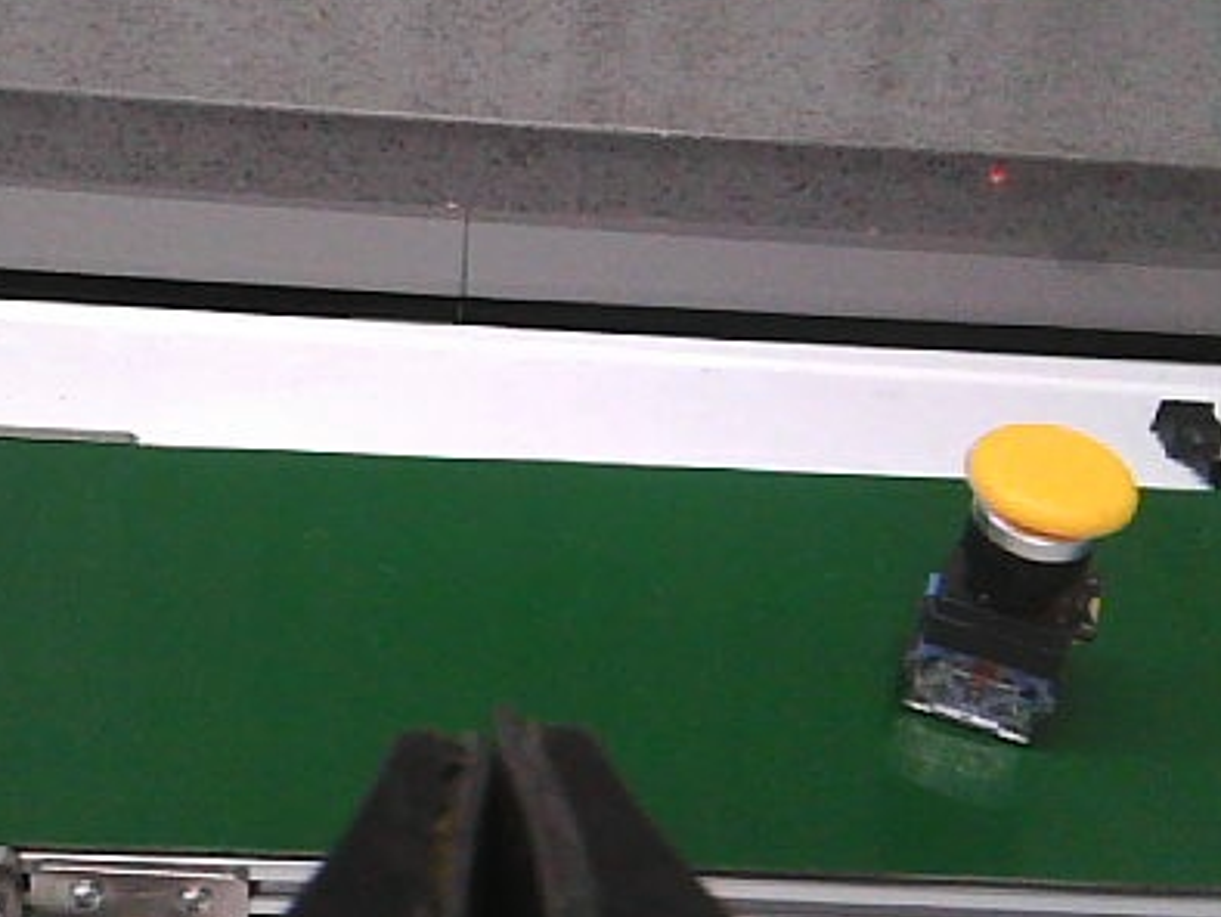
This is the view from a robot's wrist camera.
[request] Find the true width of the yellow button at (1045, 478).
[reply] 3.7 cm
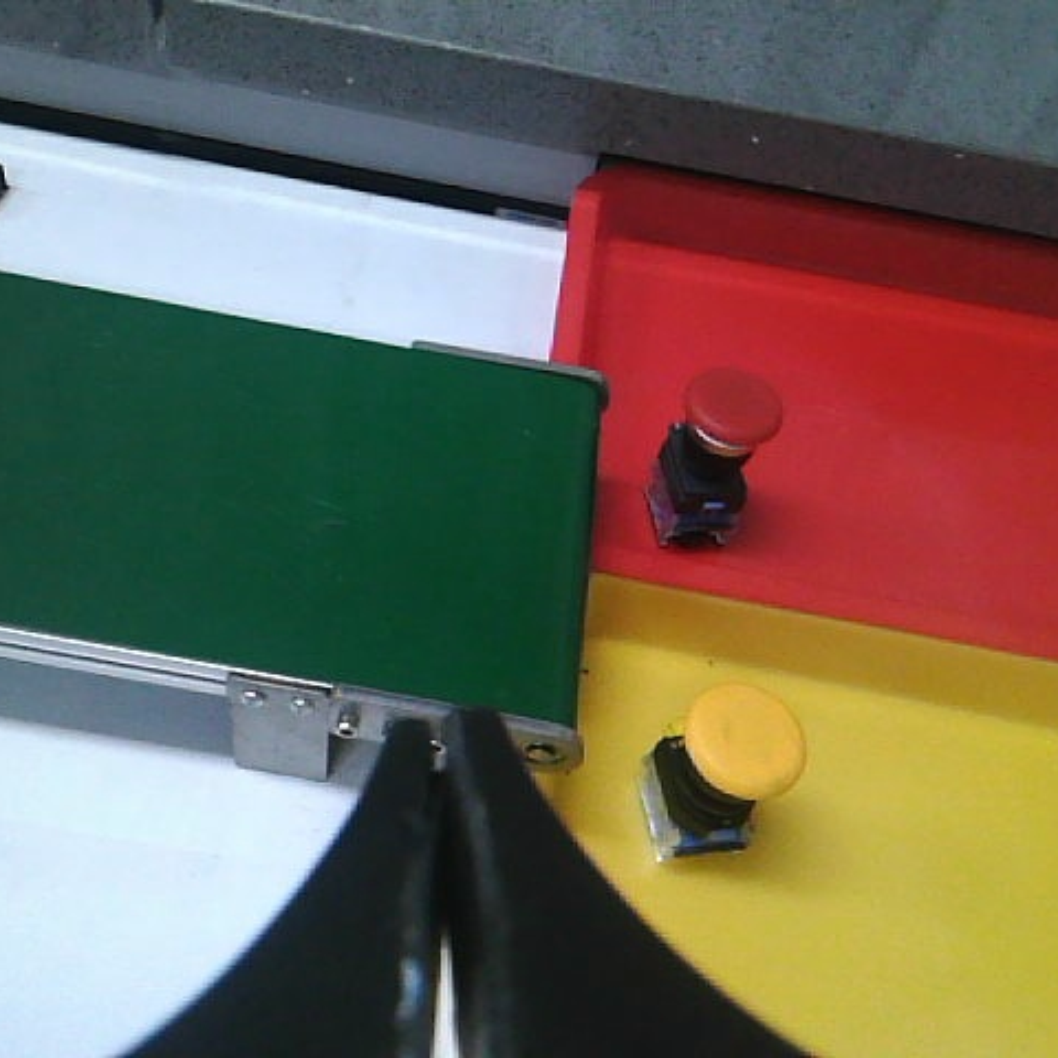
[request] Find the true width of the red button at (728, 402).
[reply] 3.6 cm
